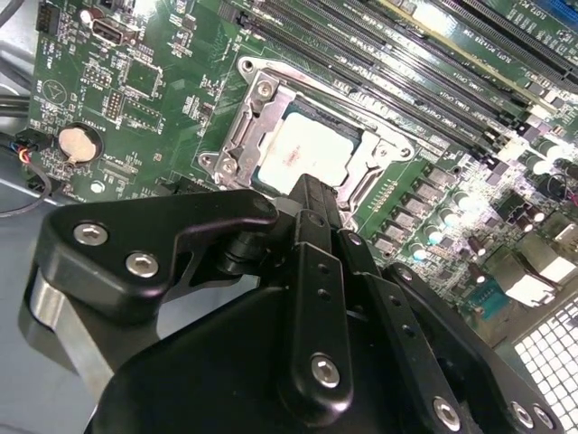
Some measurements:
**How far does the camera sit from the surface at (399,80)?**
18 centimeters

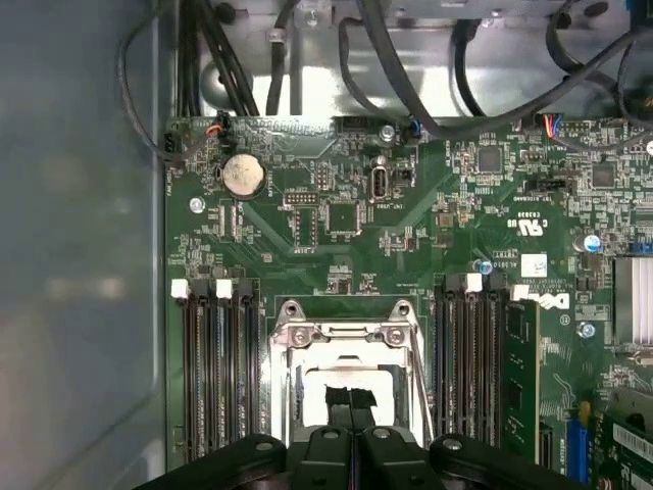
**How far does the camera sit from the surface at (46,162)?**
12 centimeters

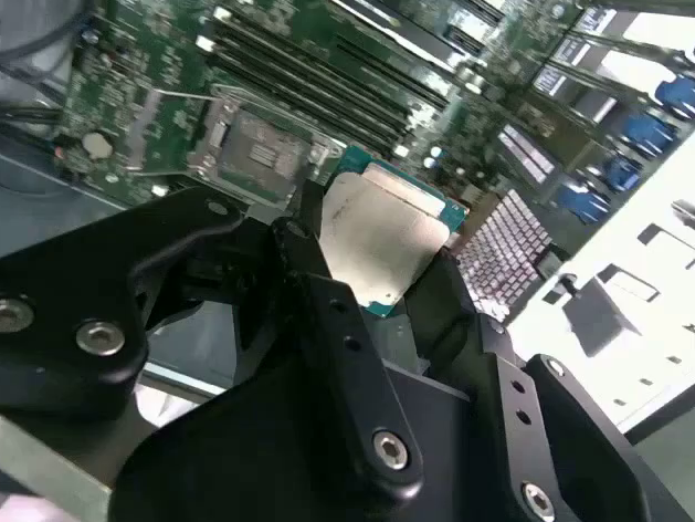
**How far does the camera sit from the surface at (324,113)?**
32 centimeters

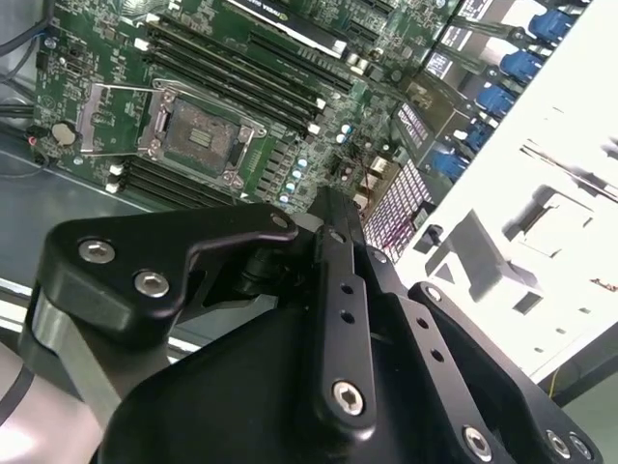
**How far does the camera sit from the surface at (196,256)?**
9 centimeters

